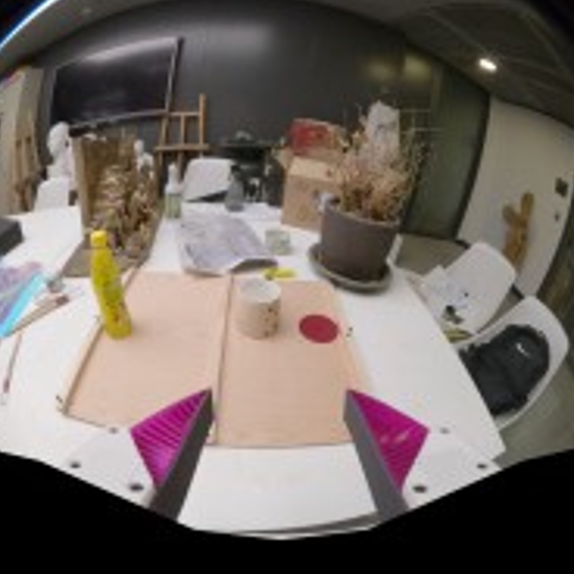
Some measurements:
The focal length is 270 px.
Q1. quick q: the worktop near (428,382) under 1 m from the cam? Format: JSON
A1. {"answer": true}

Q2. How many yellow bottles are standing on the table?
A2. There is one yellow bottle.

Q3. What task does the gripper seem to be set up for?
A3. Moving a cup, perhaps onto a coaster

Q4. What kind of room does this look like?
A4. It looks like an art studio or classroom, with easels and a white table.

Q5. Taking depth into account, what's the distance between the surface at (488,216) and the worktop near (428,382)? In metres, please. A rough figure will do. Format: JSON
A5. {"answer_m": 4.0}

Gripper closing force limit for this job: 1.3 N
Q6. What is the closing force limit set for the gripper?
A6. The closing force limit is 1.3 N.

